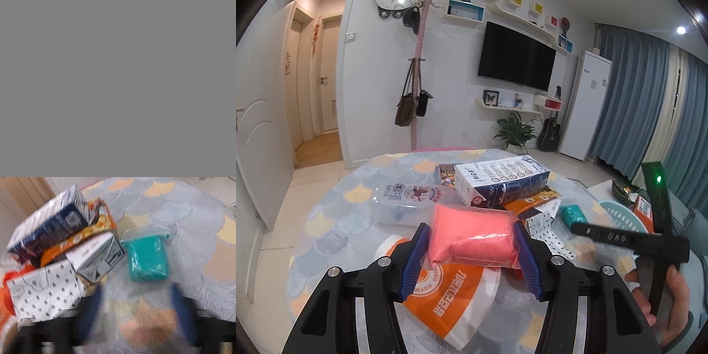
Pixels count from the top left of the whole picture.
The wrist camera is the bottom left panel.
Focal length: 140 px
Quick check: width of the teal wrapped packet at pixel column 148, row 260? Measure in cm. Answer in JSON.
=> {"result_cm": 3.7}
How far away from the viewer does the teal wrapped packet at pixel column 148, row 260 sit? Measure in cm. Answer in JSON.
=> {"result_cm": 13.1}
